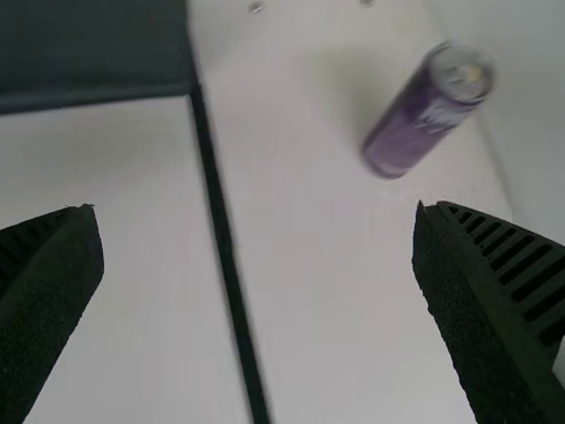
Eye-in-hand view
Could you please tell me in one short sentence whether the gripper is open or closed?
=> The gripper is open.
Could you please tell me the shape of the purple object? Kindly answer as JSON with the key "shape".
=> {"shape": "cylinder"}
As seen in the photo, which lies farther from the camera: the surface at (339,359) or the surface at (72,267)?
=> The surface at (339,359)
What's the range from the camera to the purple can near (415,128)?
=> 38.1 cm
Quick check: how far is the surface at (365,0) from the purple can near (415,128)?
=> 25.3 cm
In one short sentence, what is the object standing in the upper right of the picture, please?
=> It is a drink can.
